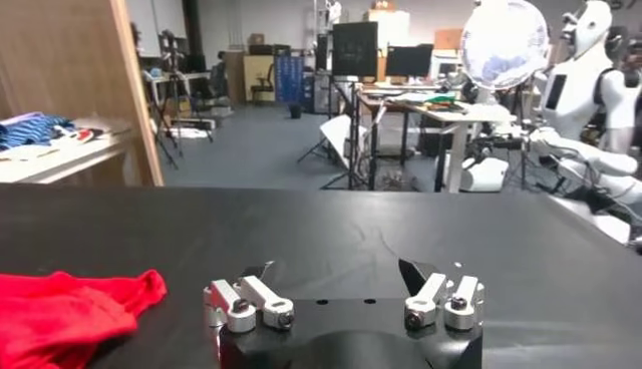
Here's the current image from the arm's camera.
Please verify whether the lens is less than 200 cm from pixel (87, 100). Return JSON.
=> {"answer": true}
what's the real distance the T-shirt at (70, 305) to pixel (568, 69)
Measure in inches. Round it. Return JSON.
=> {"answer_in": 78}
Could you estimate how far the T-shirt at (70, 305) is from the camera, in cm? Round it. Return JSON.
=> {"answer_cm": 32}
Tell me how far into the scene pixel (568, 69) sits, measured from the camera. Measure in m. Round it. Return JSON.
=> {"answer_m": 1.54}
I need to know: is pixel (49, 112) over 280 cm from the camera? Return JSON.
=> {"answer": false}
